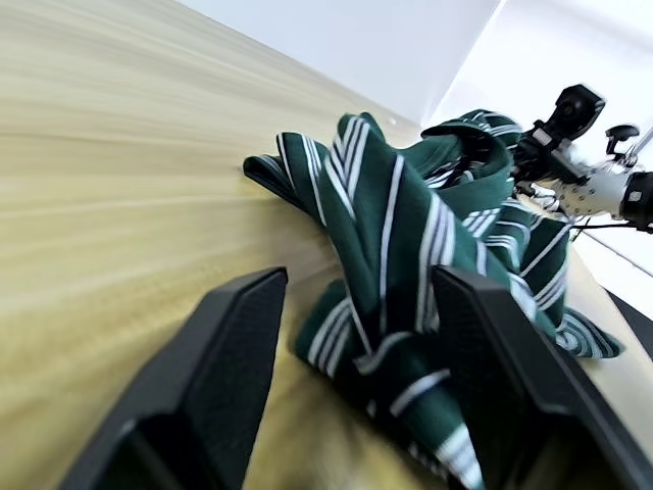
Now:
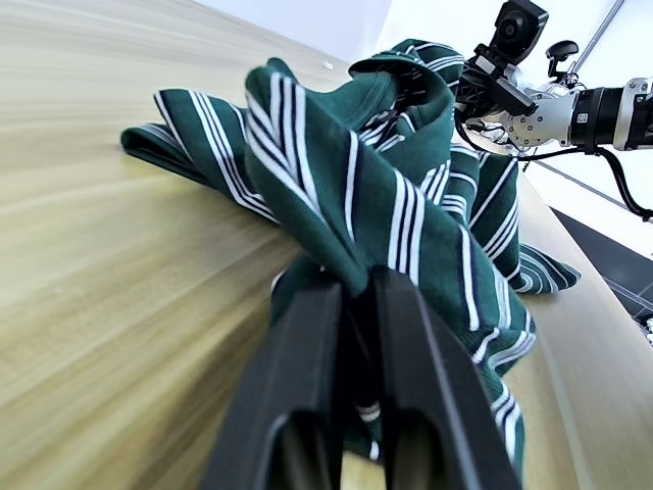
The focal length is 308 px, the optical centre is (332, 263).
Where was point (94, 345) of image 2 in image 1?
hidden
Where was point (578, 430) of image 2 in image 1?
out of view
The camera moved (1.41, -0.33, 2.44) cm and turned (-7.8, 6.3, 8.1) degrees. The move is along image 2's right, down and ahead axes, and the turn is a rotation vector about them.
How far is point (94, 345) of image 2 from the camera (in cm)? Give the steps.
In image 1: hidden, so can't triangulate
Estimated depth ≈ 9.0 cm
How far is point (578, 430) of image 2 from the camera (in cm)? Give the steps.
In image 1: out of view, so can't triangulate
Estimated depth ≈ 14.6 cm
